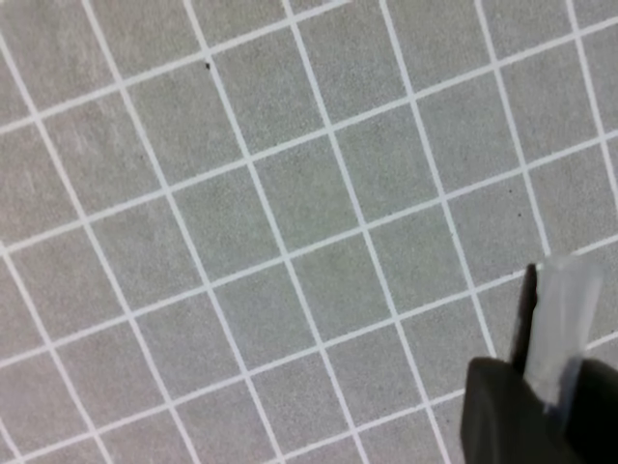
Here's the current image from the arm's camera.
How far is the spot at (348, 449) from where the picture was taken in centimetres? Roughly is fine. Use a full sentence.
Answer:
In this image, the depth of the spot at (348, 449) is roughly 30 centimetres.
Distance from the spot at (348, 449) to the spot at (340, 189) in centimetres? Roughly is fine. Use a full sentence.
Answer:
The segment joining the spot at (340, 189) and the spot at (348, 449) has a length of 13 centimetres.
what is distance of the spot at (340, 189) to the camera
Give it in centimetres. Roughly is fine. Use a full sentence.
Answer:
The distance from the camera to the spot at (340, 189) is 26 centimetres.
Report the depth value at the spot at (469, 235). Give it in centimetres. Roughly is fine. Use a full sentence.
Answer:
In this image, the depth of the spot at (469, 235) is roughly 27 centimetres.
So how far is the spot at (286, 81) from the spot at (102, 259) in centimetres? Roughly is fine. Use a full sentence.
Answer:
The 3D distance between the spot at (286, 81) and the spot at (102, 259) comes to 11 centimetres.
